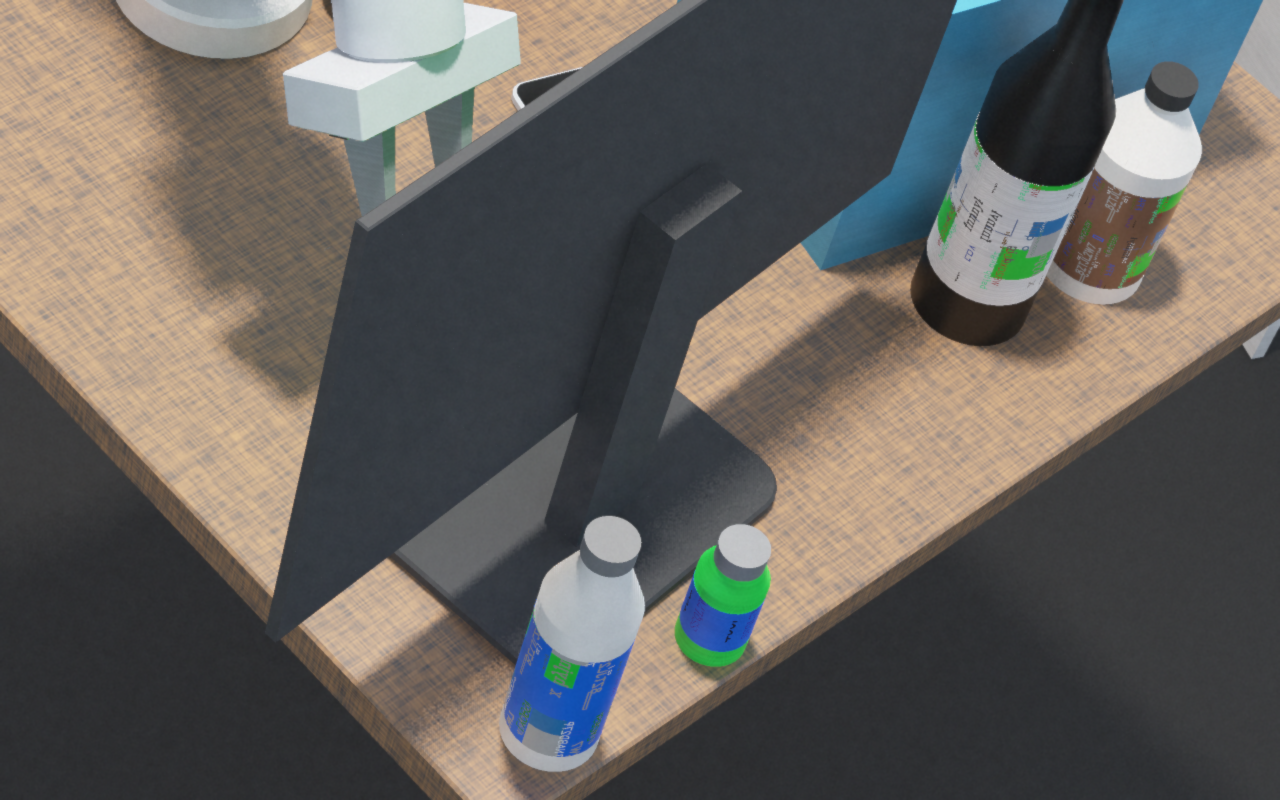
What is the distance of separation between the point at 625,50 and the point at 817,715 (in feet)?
4.96

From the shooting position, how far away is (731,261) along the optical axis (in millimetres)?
2038

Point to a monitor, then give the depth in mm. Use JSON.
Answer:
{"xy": [586, 306], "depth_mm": 1899}

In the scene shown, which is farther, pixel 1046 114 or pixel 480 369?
pixel 1046 114

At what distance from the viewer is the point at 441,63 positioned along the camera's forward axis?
1990 millimetres

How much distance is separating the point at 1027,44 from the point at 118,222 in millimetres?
559

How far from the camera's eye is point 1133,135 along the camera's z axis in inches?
86.13

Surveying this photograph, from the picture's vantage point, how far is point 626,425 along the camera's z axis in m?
1.99

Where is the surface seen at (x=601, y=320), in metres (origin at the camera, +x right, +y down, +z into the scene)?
(-0.021, -0.043, 1.931)

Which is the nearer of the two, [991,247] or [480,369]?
[480,369]

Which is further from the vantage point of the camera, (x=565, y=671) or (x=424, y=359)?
(x=565, y=671)

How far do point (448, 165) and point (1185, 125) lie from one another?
0.69m

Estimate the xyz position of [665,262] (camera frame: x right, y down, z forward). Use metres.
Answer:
(0.013, -0.072, 1.873)

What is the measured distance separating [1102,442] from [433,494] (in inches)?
63.71

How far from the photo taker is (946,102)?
217.3 cm

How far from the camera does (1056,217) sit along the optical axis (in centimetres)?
215.4

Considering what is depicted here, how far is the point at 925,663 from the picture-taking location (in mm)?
3213

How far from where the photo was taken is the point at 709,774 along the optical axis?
3.09 m
